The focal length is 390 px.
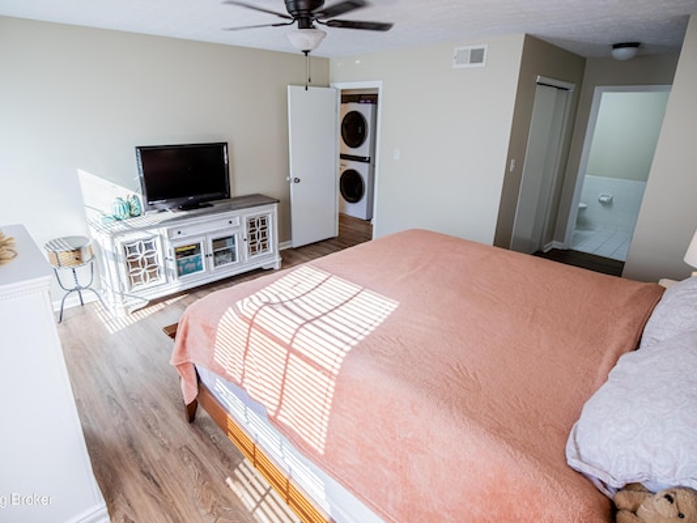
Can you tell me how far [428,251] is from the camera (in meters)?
2.66

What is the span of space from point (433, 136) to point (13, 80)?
11.5 feet

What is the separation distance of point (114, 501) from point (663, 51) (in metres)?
5.63

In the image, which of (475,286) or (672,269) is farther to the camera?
(672,269)

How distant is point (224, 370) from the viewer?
71.3 inches

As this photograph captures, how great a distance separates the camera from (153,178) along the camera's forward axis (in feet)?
11.2

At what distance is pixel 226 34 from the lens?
10.8 ft

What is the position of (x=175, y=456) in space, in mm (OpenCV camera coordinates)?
(-877, 992, 1949)

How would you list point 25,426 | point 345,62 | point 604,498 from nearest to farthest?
point 604,498 < point 25,426 < point 345,62

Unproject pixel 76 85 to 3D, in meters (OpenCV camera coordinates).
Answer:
(-2.14, -1.38, 2.99)

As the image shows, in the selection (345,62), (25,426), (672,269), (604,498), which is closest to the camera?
(604,498)

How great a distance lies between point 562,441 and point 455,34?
10.7 feet

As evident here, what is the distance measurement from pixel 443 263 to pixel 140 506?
2014mm

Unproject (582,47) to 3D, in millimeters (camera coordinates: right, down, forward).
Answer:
(2218, -2030, 3787)

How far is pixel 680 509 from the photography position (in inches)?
36.2

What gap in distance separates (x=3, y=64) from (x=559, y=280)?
3946 mm

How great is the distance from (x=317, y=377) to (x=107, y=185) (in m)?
2.91

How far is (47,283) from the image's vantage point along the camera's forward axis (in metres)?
1.29

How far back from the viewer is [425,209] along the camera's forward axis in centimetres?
426

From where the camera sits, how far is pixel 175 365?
6.60ft

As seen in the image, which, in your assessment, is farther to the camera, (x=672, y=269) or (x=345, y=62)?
(x=345, y=62)

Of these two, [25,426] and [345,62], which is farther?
[345,62]

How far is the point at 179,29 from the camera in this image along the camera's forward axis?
3075 mm
